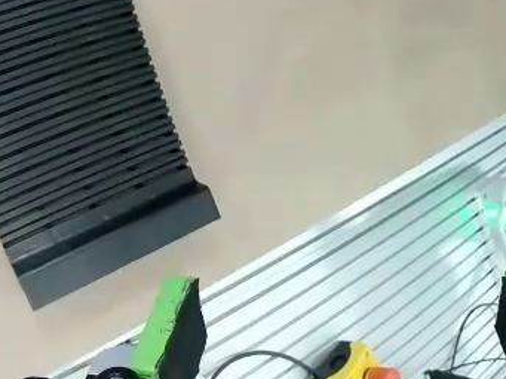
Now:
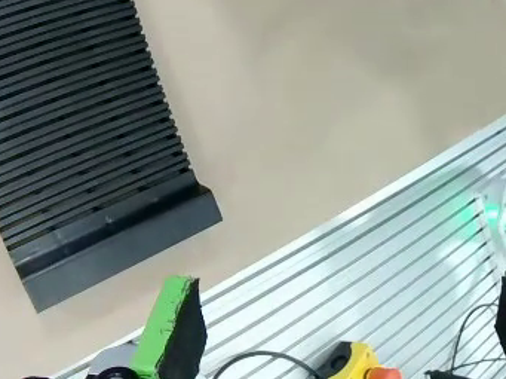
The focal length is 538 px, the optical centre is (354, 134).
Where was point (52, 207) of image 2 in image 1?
[48, 204]
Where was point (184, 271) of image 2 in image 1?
[184, 270]
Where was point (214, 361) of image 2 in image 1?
[213, 361]
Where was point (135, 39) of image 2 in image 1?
[133, 35]
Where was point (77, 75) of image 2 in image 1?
[75, 71]
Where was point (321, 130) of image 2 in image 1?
[319, 127]
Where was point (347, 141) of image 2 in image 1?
[346, 139]
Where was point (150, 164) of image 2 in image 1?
[147, 161]
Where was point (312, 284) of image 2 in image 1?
[311, 283]
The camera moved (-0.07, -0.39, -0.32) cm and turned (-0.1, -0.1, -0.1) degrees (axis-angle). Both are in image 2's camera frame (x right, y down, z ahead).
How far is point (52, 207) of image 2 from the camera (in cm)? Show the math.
Same point in image 1: (48, 204)
Lens distortion: too large to triangulate
Estimated depth ≈ 38.2 cm
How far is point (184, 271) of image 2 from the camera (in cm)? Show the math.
Same point in image 1: (184, 270)
Lens distortion: too large to triangulate
Estimated depth ≈ 47.1 cm
